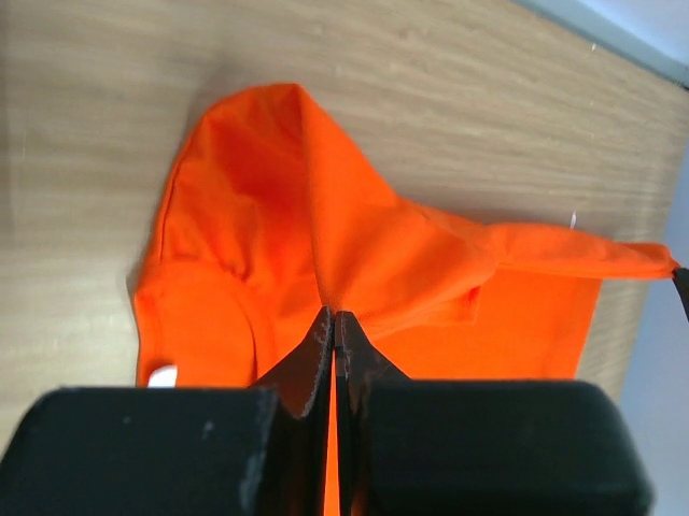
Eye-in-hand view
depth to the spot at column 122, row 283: 22.7 cm
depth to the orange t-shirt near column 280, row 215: 25.9 cm
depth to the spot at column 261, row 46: 24.0 cm
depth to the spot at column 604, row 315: 60.8 cm
